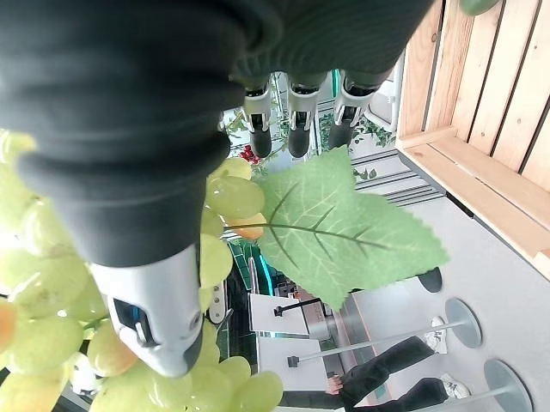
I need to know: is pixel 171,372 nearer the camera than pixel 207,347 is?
yes
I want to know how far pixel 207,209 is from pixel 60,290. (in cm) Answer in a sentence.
The 3D distance between pixel 207,209 and pixel 60,290 comes to 5.8 cm.
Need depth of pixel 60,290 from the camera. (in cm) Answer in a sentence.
The range from the camera to pixel 60,290 is 9.2 cm.
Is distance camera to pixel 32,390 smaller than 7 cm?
no
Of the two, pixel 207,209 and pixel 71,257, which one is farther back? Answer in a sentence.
Between pixel 71,257 and pixel 207,209, the one that lies farther from the camera is pixel 207,209.
